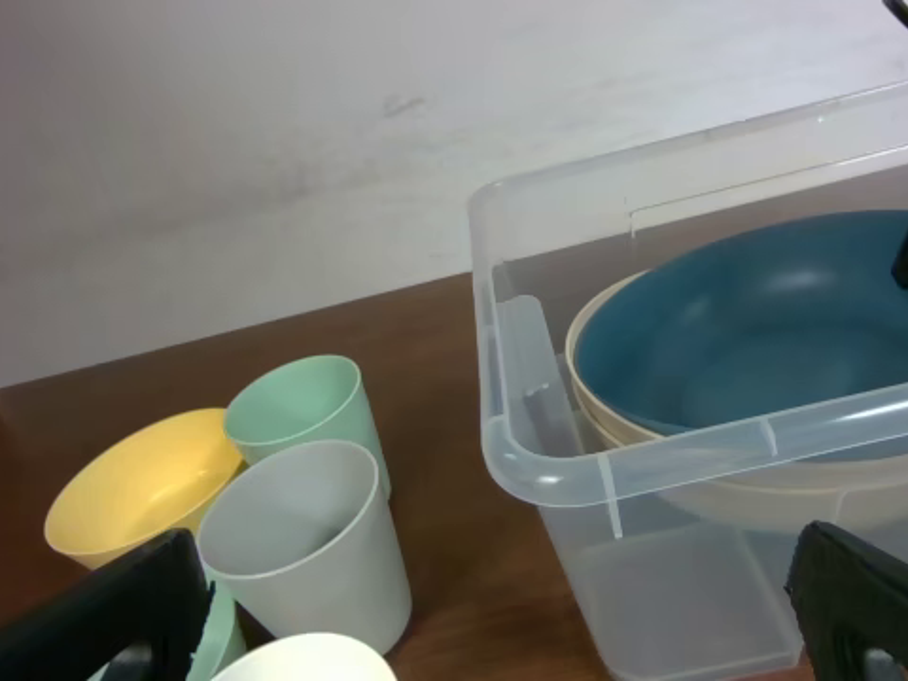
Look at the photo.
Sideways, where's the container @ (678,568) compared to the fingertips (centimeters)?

5.7 centimeters to the right.

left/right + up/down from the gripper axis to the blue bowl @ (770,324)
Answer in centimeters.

15.8 centimeters to the right, 7.9 centimeters down.

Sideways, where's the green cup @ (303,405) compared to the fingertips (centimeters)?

11.9 centimeters to the left.

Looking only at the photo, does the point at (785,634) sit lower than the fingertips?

Yes.

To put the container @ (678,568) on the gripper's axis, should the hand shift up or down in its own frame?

Down.

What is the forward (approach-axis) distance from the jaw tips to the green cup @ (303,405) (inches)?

Approx. 9.4 inches.

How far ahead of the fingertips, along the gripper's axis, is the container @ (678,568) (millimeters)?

Approx. 77 millimeters.

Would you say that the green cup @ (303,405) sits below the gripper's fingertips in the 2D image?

No.

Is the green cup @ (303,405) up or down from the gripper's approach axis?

Down.

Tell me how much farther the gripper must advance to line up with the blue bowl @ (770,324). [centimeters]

Approx. 26.1 centimeters.

